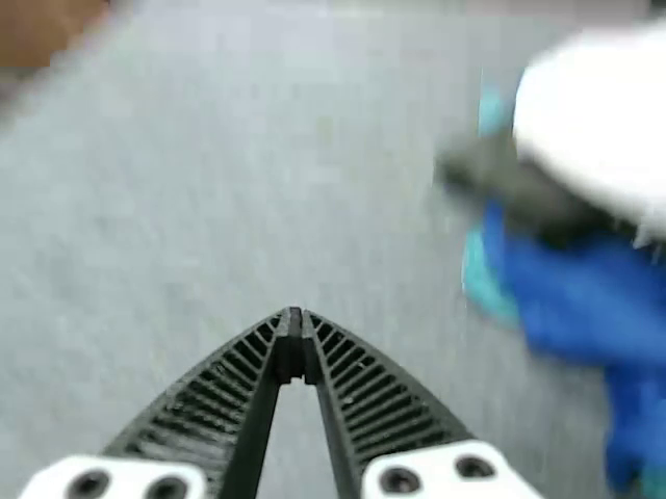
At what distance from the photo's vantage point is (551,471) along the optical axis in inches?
8.26

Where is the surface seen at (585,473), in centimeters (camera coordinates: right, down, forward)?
(11.5, 10.0, 20.6)

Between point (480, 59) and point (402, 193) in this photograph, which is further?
point (480, 59)

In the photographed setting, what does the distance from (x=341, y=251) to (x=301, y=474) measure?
0.139 metres

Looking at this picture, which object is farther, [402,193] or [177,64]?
[177,64]

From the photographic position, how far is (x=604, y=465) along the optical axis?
0.677 feet

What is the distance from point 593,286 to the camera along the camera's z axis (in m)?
0.241

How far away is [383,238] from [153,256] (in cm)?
17.3

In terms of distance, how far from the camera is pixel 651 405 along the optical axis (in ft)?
0.665

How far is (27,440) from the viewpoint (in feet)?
0.928

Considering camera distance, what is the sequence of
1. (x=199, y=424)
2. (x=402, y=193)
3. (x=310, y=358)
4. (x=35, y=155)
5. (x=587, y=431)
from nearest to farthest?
(x=199, y=424) → (x=310, y=358) → (x=587, y=431) → (x=402, y=193) → (x=35, y=155)

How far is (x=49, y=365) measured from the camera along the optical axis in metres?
0.315

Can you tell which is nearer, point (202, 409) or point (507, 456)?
point (202, 409)

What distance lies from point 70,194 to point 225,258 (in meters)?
0.194

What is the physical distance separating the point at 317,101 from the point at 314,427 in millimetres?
298

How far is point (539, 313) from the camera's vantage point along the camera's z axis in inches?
9.79

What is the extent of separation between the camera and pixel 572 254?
0.256 meters

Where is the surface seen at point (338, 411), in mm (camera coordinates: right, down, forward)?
(3, 31, 88)

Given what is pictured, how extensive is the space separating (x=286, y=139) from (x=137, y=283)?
172mm

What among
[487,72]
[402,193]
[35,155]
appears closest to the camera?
[402,193]

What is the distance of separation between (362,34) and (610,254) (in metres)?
0.350

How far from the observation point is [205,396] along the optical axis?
0.309 ft

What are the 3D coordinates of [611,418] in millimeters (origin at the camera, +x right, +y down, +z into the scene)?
(133, 80, 217)
